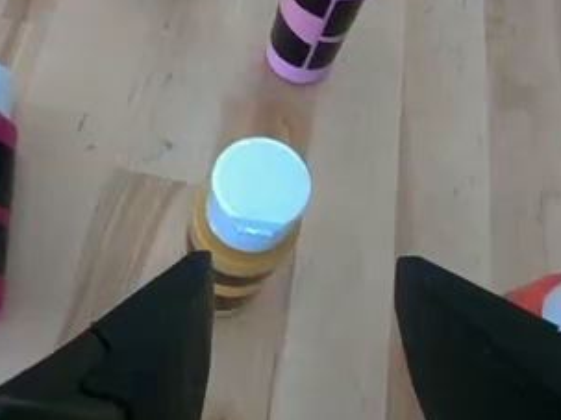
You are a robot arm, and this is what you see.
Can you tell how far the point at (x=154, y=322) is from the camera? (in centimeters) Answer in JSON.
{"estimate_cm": 8}

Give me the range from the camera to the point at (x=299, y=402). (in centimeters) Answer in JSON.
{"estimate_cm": 24}

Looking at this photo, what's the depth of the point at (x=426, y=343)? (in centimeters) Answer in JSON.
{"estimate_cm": 9}

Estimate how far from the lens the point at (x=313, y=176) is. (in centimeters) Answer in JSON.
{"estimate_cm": 27}

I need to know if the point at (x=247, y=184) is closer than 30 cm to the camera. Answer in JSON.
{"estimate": true}

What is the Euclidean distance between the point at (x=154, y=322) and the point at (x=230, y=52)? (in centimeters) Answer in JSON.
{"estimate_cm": 23}

